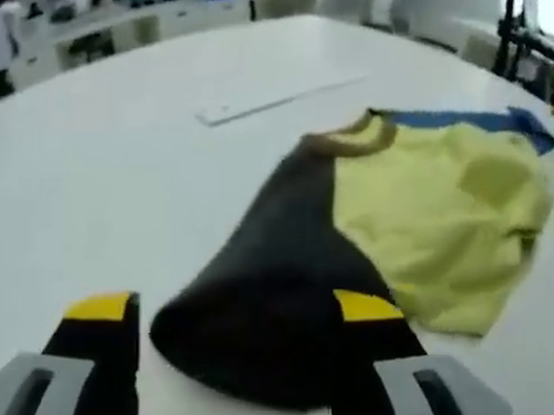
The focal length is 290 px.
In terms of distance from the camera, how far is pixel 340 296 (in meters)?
0.111

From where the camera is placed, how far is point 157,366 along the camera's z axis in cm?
14.6

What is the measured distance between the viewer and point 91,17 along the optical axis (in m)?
3.373

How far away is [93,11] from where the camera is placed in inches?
139.87

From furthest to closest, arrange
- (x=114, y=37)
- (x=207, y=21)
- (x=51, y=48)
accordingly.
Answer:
(x=114, y=37) → (x=207, y=21) → (x=51, y=48)

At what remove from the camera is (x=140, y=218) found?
23.3 centimetres

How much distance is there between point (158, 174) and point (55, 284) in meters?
0.150

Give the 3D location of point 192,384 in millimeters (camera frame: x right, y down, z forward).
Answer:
(-43, 104, 141)

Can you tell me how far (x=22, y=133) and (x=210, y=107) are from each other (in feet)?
1.166

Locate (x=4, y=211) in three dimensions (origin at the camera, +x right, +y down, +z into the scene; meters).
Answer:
(-0.305, 0.017, 0.224)

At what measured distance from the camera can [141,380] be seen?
0.453 ft

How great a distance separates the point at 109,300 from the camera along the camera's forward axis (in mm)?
94

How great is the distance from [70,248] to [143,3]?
18.361 ft

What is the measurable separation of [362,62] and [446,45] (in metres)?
4.373

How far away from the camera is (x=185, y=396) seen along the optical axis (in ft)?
0.443

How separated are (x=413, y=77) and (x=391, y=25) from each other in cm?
337.4

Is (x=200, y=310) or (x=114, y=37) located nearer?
(x=200, y=310)

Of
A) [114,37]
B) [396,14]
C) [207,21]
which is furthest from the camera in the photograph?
[114,37]

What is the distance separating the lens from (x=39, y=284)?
17.2 centimetres

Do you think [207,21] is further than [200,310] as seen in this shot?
Yes

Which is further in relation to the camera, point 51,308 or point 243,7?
point 243,7

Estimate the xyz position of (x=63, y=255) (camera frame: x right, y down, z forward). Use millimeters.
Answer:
(-177, 47, 196)

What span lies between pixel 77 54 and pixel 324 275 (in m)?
4.732
